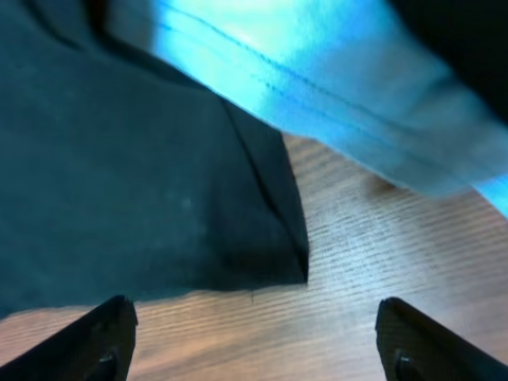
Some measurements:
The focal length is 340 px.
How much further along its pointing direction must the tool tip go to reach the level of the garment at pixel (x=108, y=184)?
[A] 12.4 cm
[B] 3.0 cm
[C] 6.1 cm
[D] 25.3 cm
C
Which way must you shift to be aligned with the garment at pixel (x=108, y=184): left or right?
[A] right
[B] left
B
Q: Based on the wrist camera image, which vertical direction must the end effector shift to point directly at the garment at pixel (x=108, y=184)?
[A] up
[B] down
A
